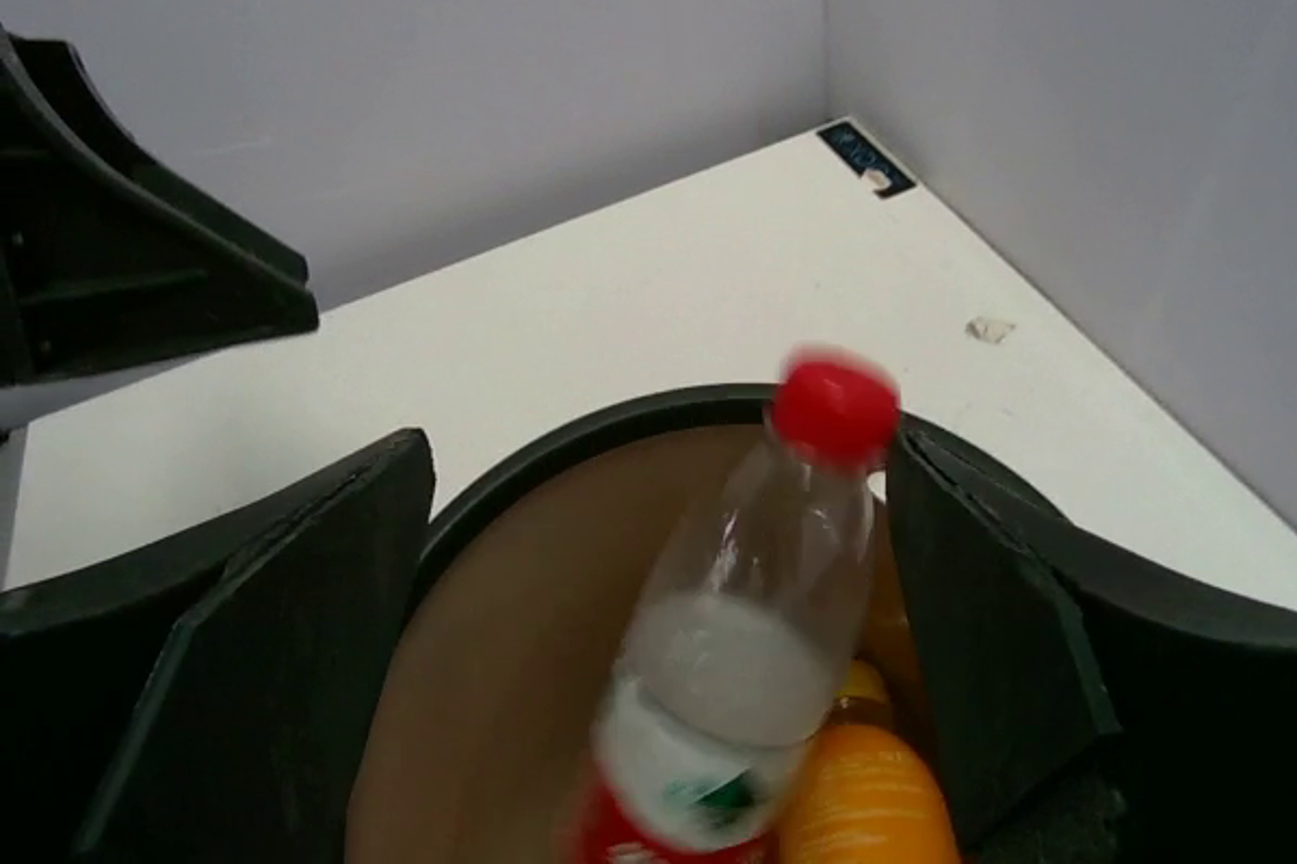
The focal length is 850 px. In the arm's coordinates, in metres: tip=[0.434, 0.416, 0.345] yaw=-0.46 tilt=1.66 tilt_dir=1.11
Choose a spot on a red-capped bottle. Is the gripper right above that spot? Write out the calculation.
Red-capped bottle: pixel (743, 631)
Spot straight below the gripper: (709, 706)
Gap right in the image ≈ 0.010 m
Gap up in the image ≈ 0.017 m
Image right, in the arm's axes = (cos(yaw), sin(yaw)) = (cos(-0.46), sin(-0.46)) = (0.896, -0.444)
Image up, in the arm's axes = (-sin(yaw), cos(yaw)) = (0.444, 0.896)
Move = gap right · image right + gap up · image up = 0.010 · (0.896, -0.444) + 0.017 · (0.444, 0.896) = (0.017, 0.011) m
Goal = tip + move = (0.434, 0.416) + (0.017, 0.011) = (0.451, 0.427) m
Distance to move = √(0.017² + 0.011²) = 0.02025 m
Lined up (within 0.02 m)? 0.02025 ≥ 0.02, so no
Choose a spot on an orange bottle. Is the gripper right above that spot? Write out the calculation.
Orange bottle: pixel (869, 804)
Spot straight below the gripper: (709, 706)
Gap right in the image ≈ 0.047 m
Gap up in the image ≈ -0.002 m
Image right, in the arm's axes = (cos(yaw), sin(yaw)) = (cos(-0.46), sin(-0.46)) = (0.896, -0.444)
Image up, in the arm's axes = (-sin(yaw), cos(yaw)) = (0.444, 0.896)
Move = gap right · image right + gap up · image up = 0.047 · (0.896, -0.444) + (-0.002) · (0.444, 0.896) = (0.041, -0.023) m
Goal = tip + move = (0.434, 0.416) + (0.041, -0.023) = (0.475, 0.393) m
Distance to move = √(0.041² + (-0.023)²) = 0.047 m
Lined up (within 0.02 m)? 0.047 ≥ 0.02, so no
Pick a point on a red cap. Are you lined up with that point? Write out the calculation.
Red cap: pixel (834, 410)
Spot straight below the gripper: (709, 706)
Gap right in the image ≈ 0.037 m
Gap up in the image ≈ 0.045 m
Image right, in the arm's axes = (cos(yaw), sin(yaw)) = (cos(-0.46), sin(-0.46)) = (0.896, -0.444)
Image up, in the arm's axes = (-sin(yaw), cos(yaw)) = (0.444, 0.896)
Move = gap right · image right + gap up · image up = 0.037 · (0.896, -0.444) + 0.045 · (0.444, 0.896) = (0.053, 0.024) m
Goal = tip + move = (0.434, 0.416) + (0.053, 0.024) = (0.487, 0.440) m
Distance to move = √(0.053² + 0.024²) = 0.058 m
Lined up (within 0.02 m)? 0.058 ≥ 0.02, so no
